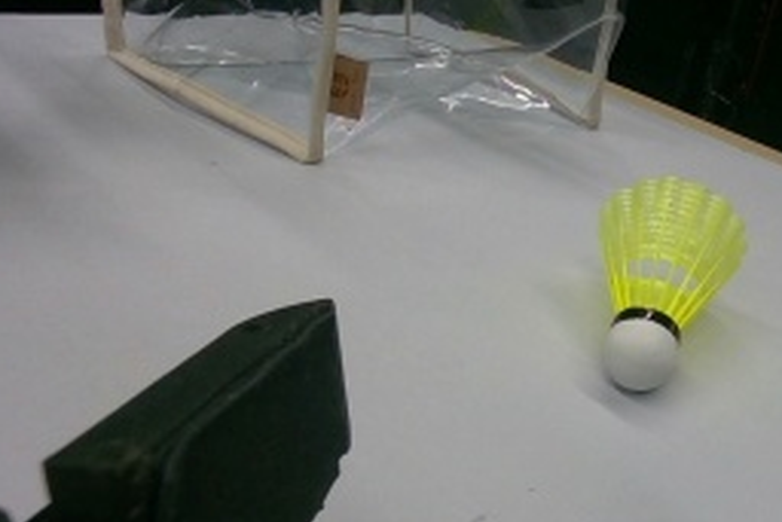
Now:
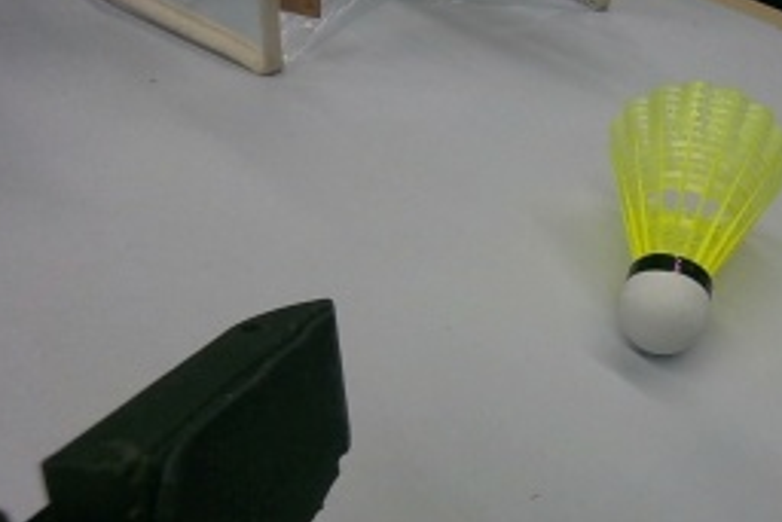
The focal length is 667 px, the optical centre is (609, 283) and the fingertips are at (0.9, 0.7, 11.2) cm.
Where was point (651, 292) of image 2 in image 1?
[630, 337]
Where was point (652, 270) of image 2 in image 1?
[631, 319]
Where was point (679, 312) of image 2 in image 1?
[653, 352]
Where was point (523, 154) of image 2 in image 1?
[524, 236]
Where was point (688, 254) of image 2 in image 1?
[661, 308]
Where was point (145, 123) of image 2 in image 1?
[207, 196]
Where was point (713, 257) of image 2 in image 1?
[681, 313]
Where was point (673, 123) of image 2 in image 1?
[651, 207]
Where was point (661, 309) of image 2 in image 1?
[638, 350]
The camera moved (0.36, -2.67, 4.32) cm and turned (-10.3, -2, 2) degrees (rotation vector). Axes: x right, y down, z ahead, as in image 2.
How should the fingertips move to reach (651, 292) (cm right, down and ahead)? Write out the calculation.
In image 1: (630, 337)
Lens distortion: small
Without the rotation = (630, 337) rotated by (10.3, 2, -2) degrees = (653, 216)
Shift in y = 216 - 292 = -76 px
Pixels from centre = 216 - 283 = -67 px
Depth = (focal length · move down - pixels from centre · move ahead) / shift = (667 · (-2.67) - (-67) · 4.32) / (-76) = (-1780.89 - (-289.44)) / (-76) = -1491.45 / (-76) = 19.6 cm
Right of the camera = (x - centre x) · depth / focal length = (651 - 609) · 19.6 / 667 = 1.2 cm
Down from the camera = (y - centre y) · depth / focal length = (292 - 283) · 19.6 / 667 = 0.3 cm
Offset = (right, down, depth) - fingertips = (1.2, 0.3, 19.6) - (0.9, 0.7, 11.2) = (0.3, -0.4, 8.4) cm
Between the fingers? no
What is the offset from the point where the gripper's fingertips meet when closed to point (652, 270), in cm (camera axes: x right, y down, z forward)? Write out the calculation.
In image 1: (631, 319)
Lens distortion: small
Without the rotation = (631, 319) rotated by (10.3, 2, -2) degrees = (654, 197)
Shift in y = 197 - 270 = -73 px
Pixels from centre = 197 - 283 = -86 px
Depth = (focal length · move down - pixels from centre · move ahead) / shift = (667 · (-2.67) - (-86) · 4.32) / (-73) = (-1780.89 - (-371.52)) / (-73) = -1409.37 / (-73) = 19.3 cm
Right of the camera = (x - centre x) · depth / focal length = (652 - 609) · 19.3 / 667 = 1.2 cm
Down from the camera = (y - centre y) · depth / focal length = (270 - 283) · 19.3 / 667 = -0.4 cm
Offset = (right, down, depth) - fingertips = (1.2, -0.4, 19.3) - (0.9, 0.7, 11.2) = (0.3, -1.1, 8.1) cm
Between the fingers? no
